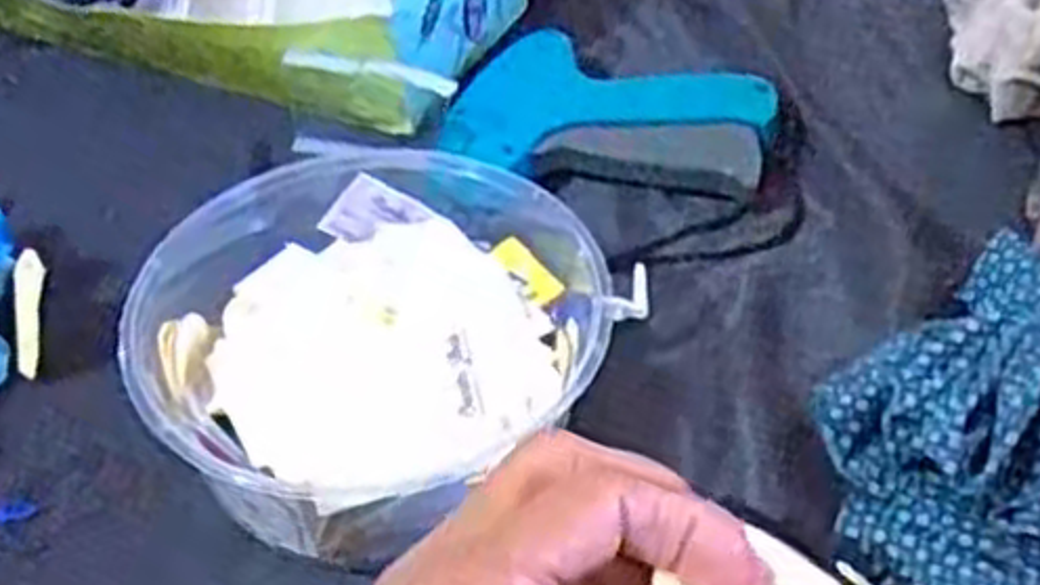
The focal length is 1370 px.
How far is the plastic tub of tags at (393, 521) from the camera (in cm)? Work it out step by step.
Edges: (208, 492), (556, 196)
Actual size: about 14.4 cm
Size in pixels = sqrt((556 - 208)^2 + (492 - 196)^2) = 457 px
Depth = focal length * actual size / size in pixels = 1370 * 14.4 / 457 = 43.2 cm
